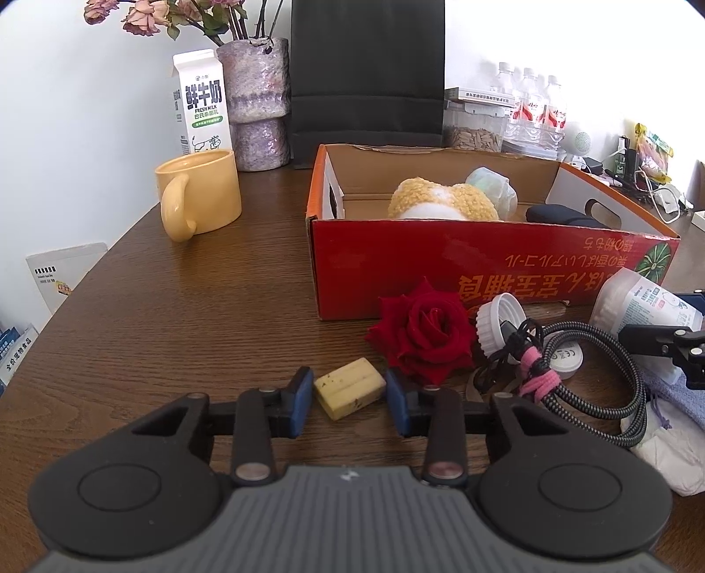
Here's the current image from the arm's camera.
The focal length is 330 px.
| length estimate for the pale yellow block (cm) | 3 |
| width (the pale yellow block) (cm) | 2 |
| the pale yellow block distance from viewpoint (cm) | 15 |
